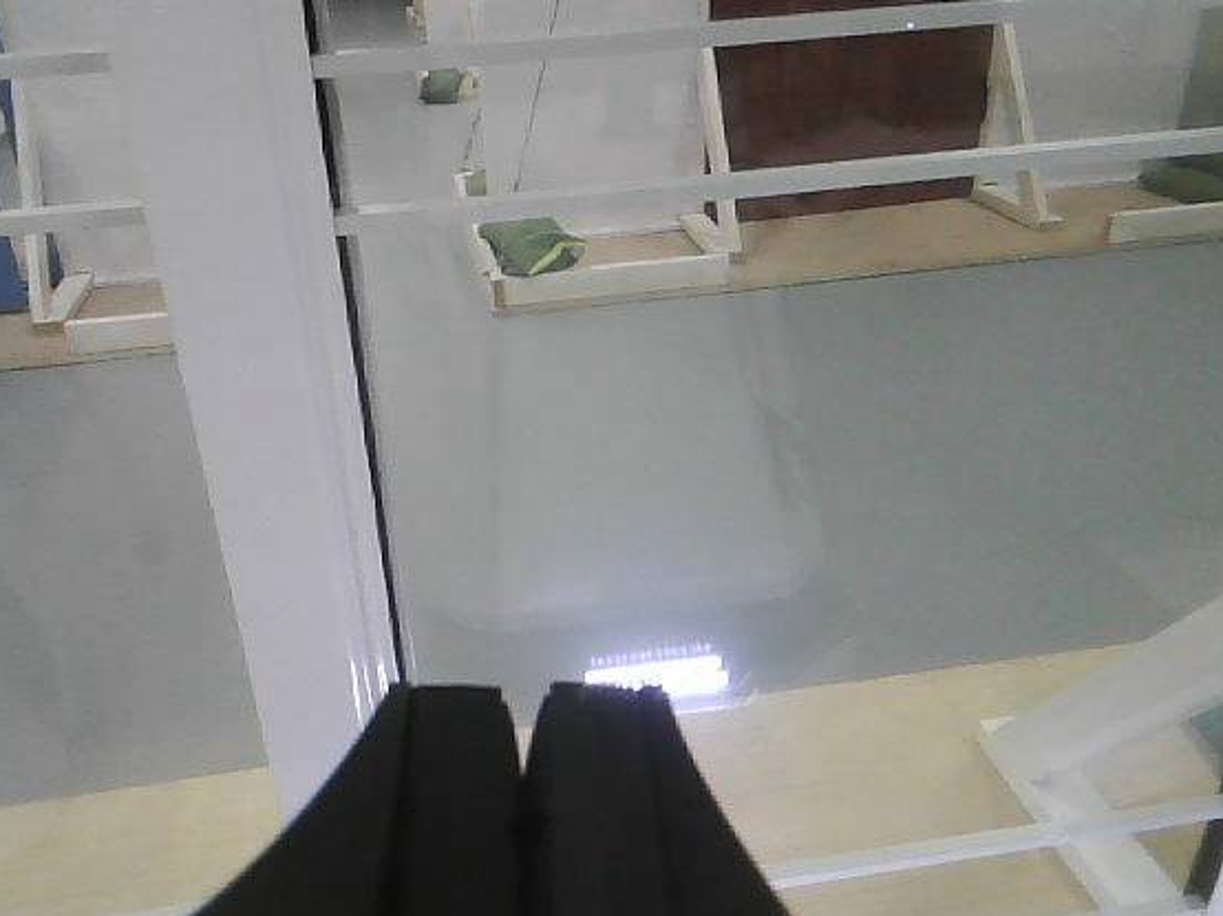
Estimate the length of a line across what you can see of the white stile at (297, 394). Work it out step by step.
Actual size ≈ 7.8 cm
Opposite edges: (191, 410), (355, 386)
Apparent size = √((355 − 191)² + (410 − 386)²) = 166 px
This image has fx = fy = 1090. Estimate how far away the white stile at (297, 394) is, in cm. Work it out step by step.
Depth = focal length × actual size ÷ apparent size = 1090 × 7.8 ÷ 166 = 51.2 cm
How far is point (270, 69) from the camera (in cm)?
44.4
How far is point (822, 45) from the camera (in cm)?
48.7
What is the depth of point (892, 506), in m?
0.636
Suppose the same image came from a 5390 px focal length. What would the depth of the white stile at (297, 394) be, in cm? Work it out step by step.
Depth = focal length × actual size ÷ apparent size = 5390 × 7.8 ÷ 166 = 253.3 cm
